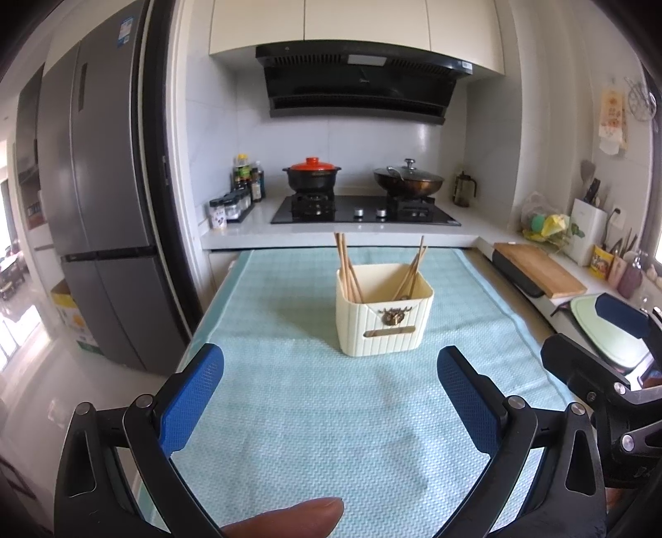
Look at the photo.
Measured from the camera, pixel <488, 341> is forty-six centimetres away.
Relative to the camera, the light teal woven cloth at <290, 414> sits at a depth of thirty-five centimetres.
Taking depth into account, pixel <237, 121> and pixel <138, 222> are seventy-five centimetres apart.
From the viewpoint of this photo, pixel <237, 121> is one hundred ten centimetres away.
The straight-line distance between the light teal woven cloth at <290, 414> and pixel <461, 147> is one hundred forty-nine centimetres.
